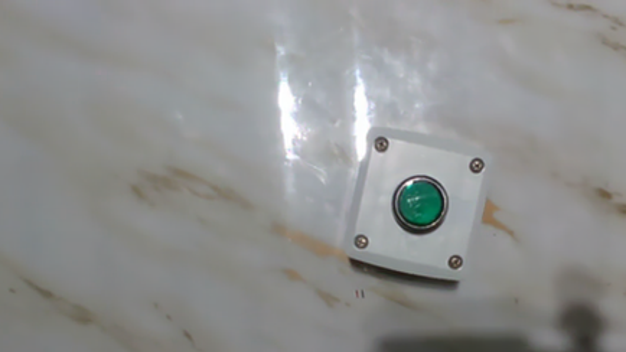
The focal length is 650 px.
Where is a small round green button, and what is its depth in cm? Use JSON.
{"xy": [420, 204], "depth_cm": 34.0}
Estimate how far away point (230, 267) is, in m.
0.418
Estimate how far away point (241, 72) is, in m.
0.411
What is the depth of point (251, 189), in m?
0.416
